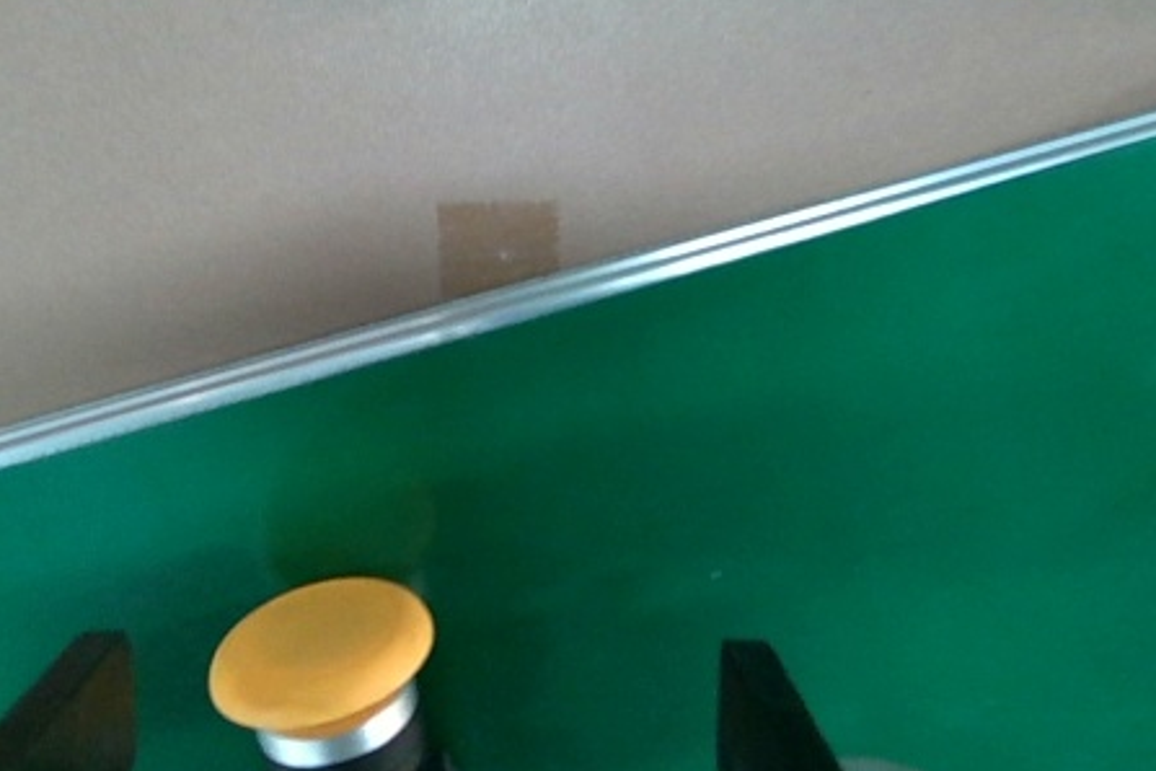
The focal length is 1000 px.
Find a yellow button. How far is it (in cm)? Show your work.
Location: (314, 661)
Opposite edges: (230, 718), (415, 595)
Size in pixels = sqrt((415 - 230)^2 + (718 - 595)^2) = 222 px
Real size: about 3.7 cm
Distance = focal length * real size / size in pixels = 1000 * 3.7 / 222 = 16.7 cm
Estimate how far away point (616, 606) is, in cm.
18.9
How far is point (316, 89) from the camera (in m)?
0.240
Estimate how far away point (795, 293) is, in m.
0.178
